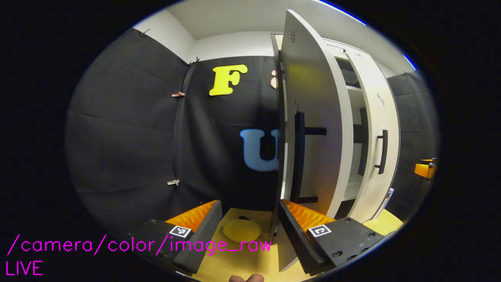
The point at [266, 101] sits eight hundred thirty millimetres from the camera.
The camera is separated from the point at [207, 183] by eight hundred forty-one millimetres.
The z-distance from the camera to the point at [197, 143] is eight hundred forty-one millimetres.
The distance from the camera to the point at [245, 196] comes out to eight hundred thirty-five millimetres.
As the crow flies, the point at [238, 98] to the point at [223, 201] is eight hundred seventy-seven millimetres.
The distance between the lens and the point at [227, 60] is eight hundred sixty millimetres.
